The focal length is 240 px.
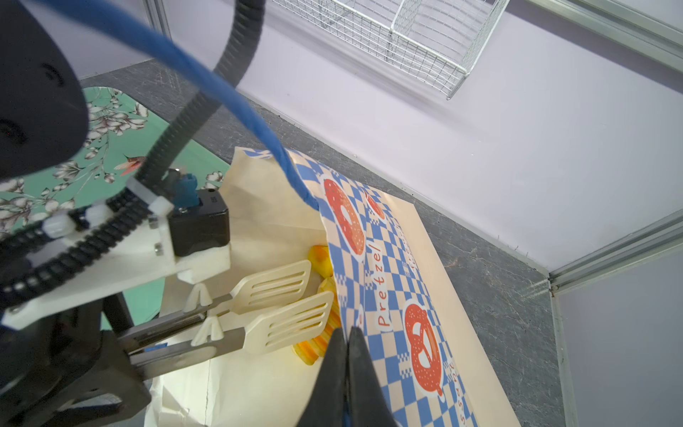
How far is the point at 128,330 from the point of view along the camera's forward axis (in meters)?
0.17

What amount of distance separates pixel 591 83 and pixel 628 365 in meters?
0.44

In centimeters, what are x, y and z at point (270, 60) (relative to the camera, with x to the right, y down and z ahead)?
(-18.3, -33.0, 58.3)

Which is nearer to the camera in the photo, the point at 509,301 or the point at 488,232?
the point at 509,301

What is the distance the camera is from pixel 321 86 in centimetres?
56.5

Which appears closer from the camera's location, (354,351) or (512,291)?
(354,351)

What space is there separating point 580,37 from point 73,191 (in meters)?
0.80

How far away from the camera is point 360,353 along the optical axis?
7.7 cm

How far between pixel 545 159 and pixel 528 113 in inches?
3.76

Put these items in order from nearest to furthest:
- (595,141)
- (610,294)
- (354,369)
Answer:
1. (354,369)
2. (595,141)
3. (610,294)

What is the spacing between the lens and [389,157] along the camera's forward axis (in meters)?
0.60

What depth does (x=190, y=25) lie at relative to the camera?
62.1 cm

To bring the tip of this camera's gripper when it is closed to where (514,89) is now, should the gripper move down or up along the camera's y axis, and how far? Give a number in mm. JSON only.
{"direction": "up", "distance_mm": 238}

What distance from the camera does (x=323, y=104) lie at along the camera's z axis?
589mm

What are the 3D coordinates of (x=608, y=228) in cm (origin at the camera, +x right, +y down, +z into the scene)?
(52.6, 4.3, 47.9)

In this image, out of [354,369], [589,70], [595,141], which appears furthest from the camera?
[595,141]

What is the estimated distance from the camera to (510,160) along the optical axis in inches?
19.04

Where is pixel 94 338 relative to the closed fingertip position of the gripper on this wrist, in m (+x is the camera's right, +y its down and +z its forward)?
(-0.133, 0.016, 0.034)

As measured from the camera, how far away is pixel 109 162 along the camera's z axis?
420 mm

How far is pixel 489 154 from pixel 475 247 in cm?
19.3

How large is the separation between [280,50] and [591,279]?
0.84 m

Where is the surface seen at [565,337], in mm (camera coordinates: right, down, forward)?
(465, 262, 507)

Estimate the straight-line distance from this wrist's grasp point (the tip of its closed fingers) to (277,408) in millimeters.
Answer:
256

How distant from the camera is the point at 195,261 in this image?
0.14 m

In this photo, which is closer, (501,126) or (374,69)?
(501,126)

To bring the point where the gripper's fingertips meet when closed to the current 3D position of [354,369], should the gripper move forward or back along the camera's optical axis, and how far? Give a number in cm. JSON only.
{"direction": "back", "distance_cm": 2.3}

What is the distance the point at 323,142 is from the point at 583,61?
49.1 centimetres
